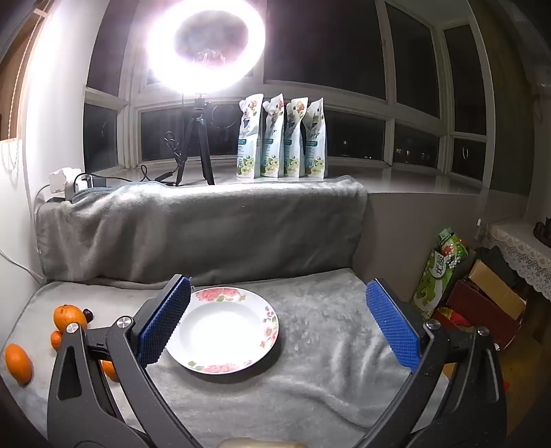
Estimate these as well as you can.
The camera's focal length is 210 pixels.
What's nearer the camera in this picture, pixel (153, 265) or the plate seen at (272, 317)? Return JSON.
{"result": "plate seen at (272, 317)"}
For this photo, is pixel (292, 184) or pixel (423, 132) closer to the camera? Return JSON.
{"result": "pixel (292, 184)"}
Give me the depth of pixel (408, 93). Measure in centimeters. Return JSON.
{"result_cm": 113.3}
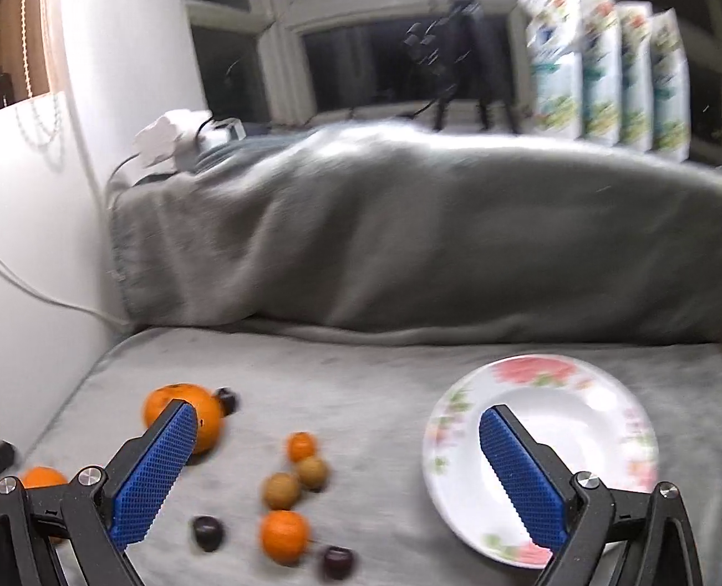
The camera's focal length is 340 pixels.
What's nearer the camera in this picture, the plate seen at (584, 401) or pixel (295, 29)? Return JSON.
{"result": "plate seen at (584, 401)"}
For this photo, is pixel (267, 417) or pixel (581, 383) closer to the camera? Return JSON.
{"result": "pixel (581, 383)"}
Give me the depth of the folded grey blanket seen at (417, 224). Measure in centimeters. Return JSON.
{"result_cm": 28.1}
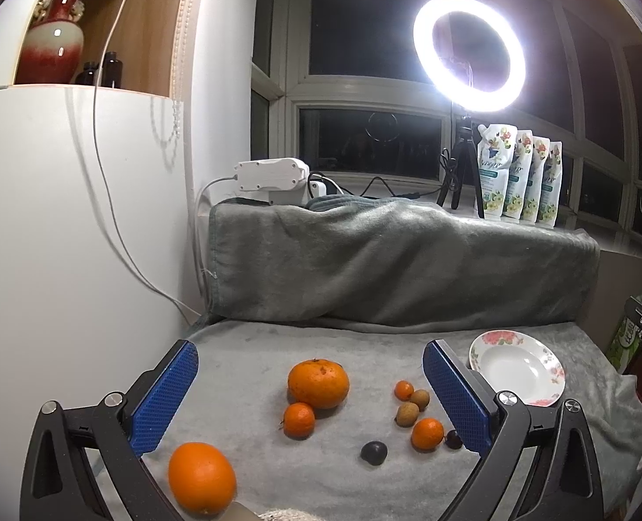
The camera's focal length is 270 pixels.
What's nearer the camera in this picture, the small mandarin seen at (299, 419) or pixel (199, 208)? Return JSON.
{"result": "small mandarin seen at (299, 419)"}
For this photo, is pixel (499, 321) or the tiny kumquat seen at (403, 389) closer to the camera? Return JSON.
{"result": "tiny kumquat seen at (403, 389)"}
Give me the depth of pixel (498, 72). Measure in centimeters. Return JSON.
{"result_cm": 36.2}
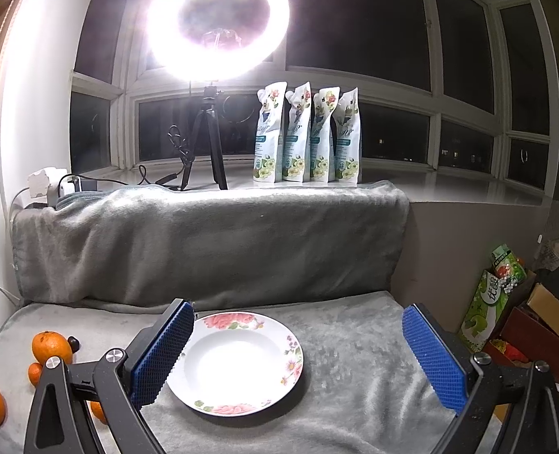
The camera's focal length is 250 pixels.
What's nearer the camera in this picture, pixel (473, 348) or pixel (278, 62)? Return JSON.
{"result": "pixel (473, 348)"}
For this photo, is the green box seen at (489, 300) or pixel (137, 171) closer to the camera? Return JSON.
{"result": "green box seen at (489, 300)"}
Give me the depth of pixel (447, 285). Measure in centimeters. Return JSON.
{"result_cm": 51.7}
